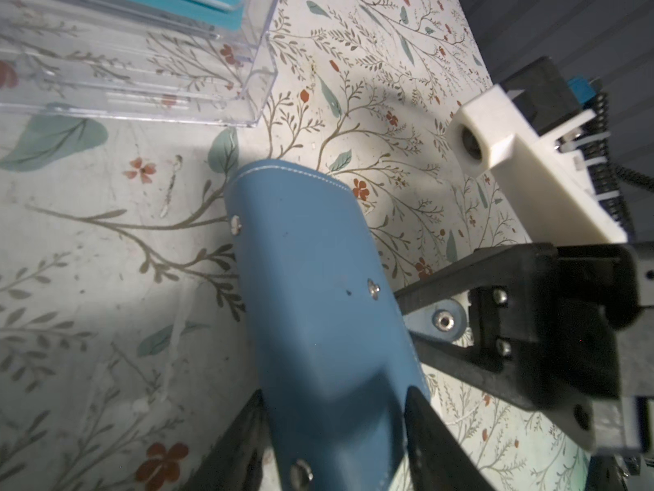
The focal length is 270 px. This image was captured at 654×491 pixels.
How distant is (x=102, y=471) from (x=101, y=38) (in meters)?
0.153

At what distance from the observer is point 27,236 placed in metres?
0.092

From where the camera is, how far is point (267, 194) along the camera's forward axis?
0.098 m

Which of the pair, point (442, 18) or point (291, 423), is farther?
point (442, 18)

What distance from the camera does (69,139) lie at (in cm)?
10.5

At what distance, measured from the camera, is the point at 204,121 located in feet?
0.450

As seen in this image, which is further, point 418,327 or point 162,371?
point 418,327

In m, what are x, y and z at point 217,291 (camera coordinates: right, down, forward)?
(-0.047, 0.018, 0.120)

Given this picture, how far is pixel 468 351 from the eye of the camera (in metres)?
0.134

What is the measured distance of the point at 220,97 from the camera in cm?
14.6

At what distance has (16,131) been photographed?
97 mm

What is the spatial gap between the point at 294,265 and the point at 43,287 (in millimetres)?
80

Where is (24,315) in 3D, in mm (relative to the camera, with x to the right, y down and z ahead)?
(-92, 20, 86)

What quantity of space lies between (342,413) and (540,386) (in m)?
0.093

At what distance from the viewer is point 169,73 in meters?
0.133

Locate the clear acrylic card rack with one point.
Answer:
(121, 98)

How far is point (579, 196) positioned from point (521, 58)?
1.680ft

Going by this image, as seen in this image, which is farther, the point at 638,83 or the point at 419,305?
the point at 638,83
